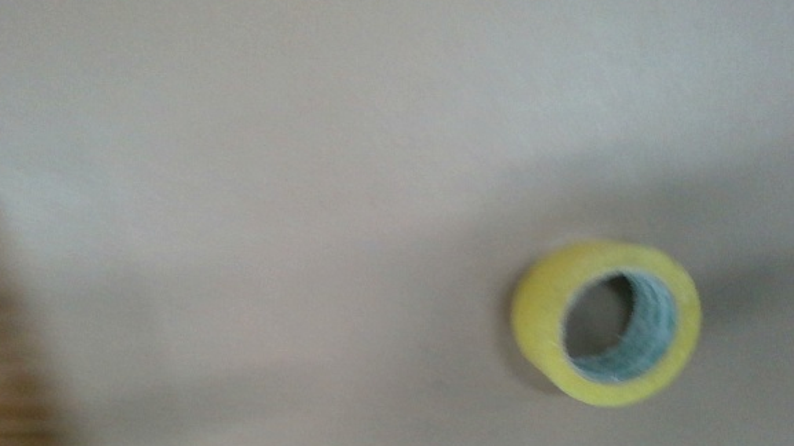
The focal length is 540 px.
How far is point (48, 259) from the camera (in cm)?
37.0
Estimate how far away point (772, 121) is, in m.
0.374
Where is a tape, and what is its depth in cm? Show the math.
Position in the image: (621, 376)
Opposite edges: (606, 241), (606, 405)
Span in pixels = 405 - 241 = 164 px
True span ~ 11.2 cm
Distance from the camera = focal length * true span / span in pixels = 540 * 11.2 / 164 = 36.9 cm
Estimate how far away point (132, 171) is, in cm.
36.2
